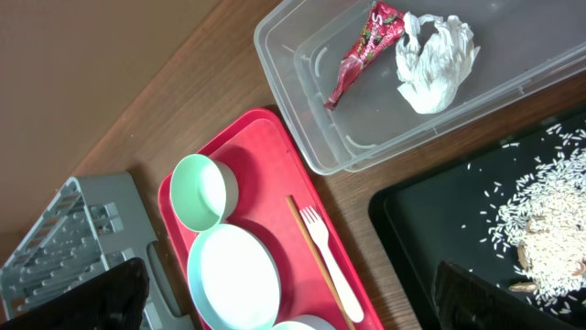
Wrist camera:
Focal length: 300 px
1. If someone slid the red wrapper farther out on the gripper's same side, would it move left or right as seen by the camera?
Right
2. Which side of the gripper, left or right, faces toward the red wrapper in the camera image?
Right
